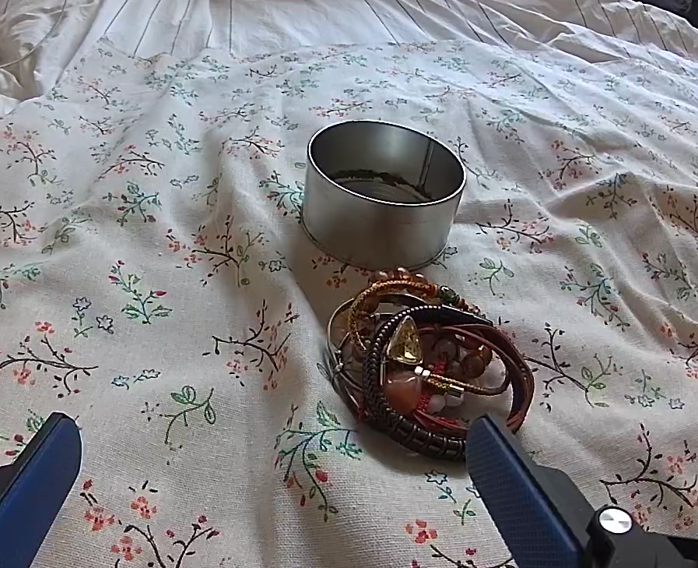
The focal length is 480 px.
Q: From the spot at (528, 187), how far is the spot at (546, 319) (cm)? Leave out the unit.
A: 15.1
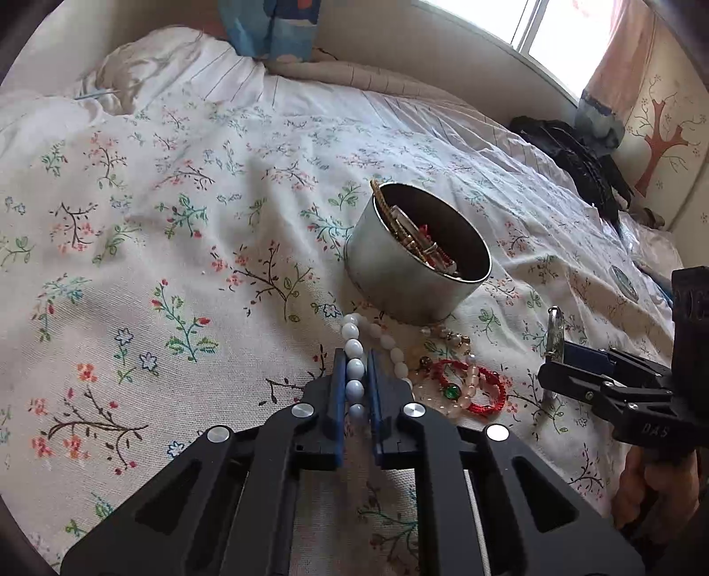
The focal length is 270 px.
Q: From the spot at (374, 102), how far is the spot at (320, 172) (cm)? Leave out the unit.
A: 48.8
